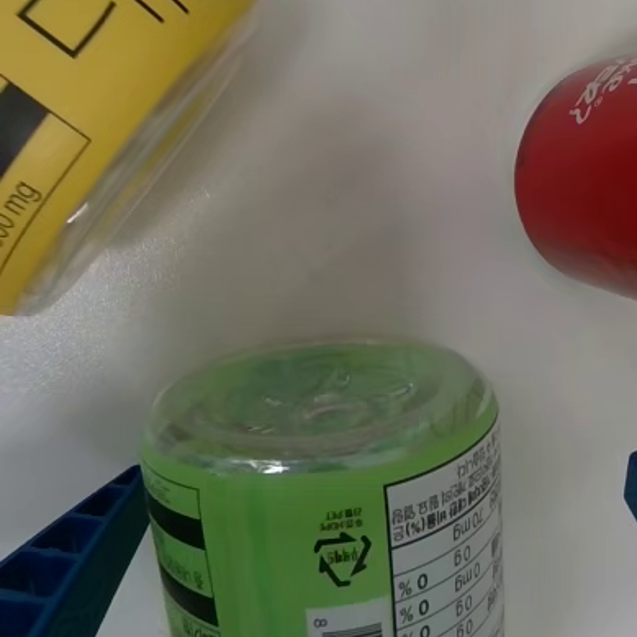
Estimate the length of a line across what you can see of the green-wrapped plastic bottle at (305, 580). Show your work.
Actual span ≈ 5.7 cm
Edges: (164, 584), (501, 576)
Apparent span = √((501 − 164)² + (584 − 576)²) = 337 px
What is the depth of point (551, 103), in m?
0.14
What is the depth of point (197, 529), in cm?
9.3
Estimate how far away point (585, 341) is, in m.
0.17
